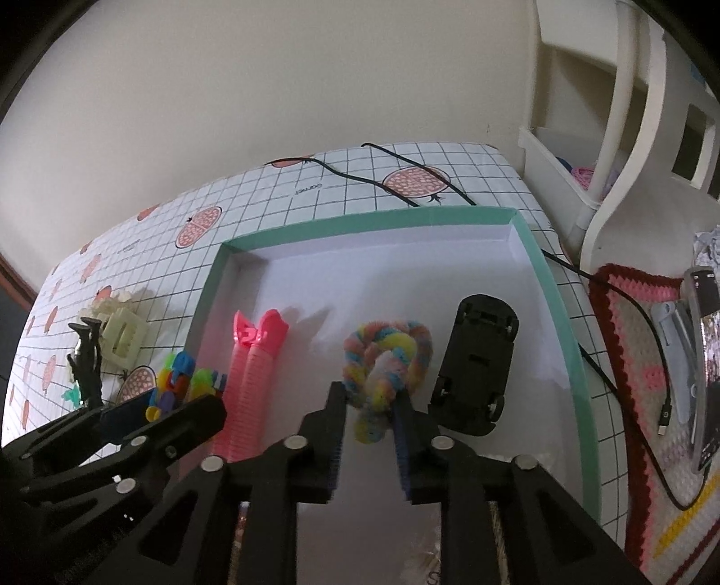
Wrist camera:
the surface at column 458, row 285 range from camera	0.178 m
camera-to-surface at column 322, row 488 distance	0.065 m
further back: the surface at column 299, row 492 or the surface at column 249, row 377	the surface at column 249, row 377
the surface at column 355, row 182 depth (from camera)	0.270 m
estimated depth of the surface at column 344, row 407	0.102 m
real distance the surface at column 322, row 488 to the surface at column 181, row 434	0.065 m
